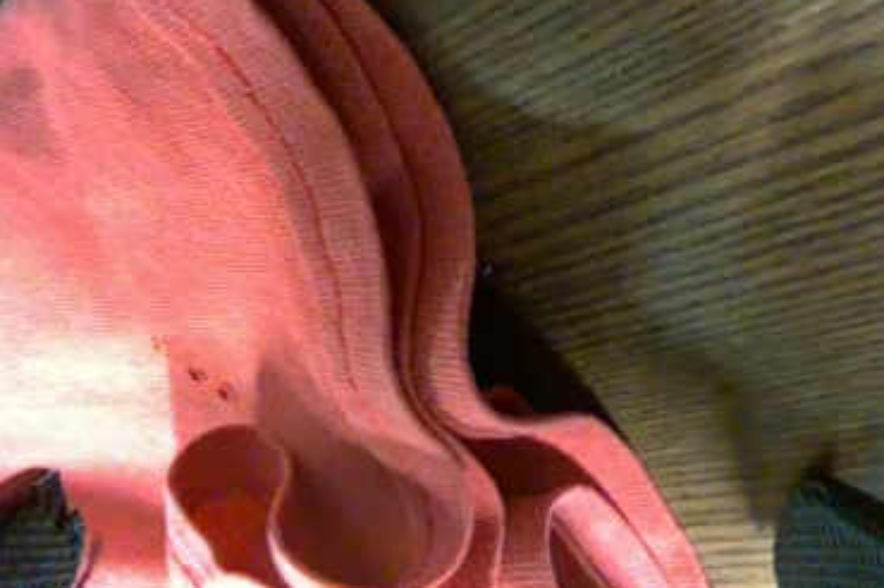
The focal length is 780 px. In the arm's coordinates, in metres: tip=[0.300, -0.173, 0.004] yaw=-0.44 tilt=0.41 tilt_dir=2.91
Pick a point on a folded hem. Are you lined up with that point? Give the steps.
Folded hem: pixel (318, 278)
Where the gripper would land: (432, 504)
Offset right in the image ≈ -0.017 m
Offset up in the image ≈ 0.026 m
Image right, in the arm's axes = (cos(yaw), sin(yaw)) = (cos(-0.44), sin(-0.44)) = (0.905, -0.426)
Image up, in the arm's axes = (-sin(yaw), cos(yaw)) = (0.426, 0.905)
Move = offset right * image right + offset up * image up = -0.017 * (0.905, -0.426) + 0.026 * (0.426, 0.905) = (-0.004, 0.031) m
New position = tip + move = (0.300, -0.173) + (-0.004, 0.031) = (0.296, -0.142) m
Length of the move = sqrt((-0.004)^2 + 0.031^2) = 0.031 m
Lined up (within 0.02 m)? 0.031 >= 0.02, so no
